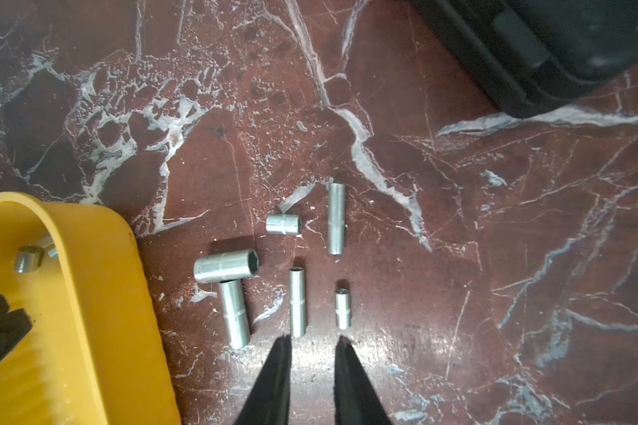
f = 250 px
### A person stands in front of the camera, facing it. Which of their hands, left or right, is nearer to the black case at (541, 45)?
Left

### If the black case at (541, 45) were pushed sideways toward the image's middle, would it go left or right?
Left

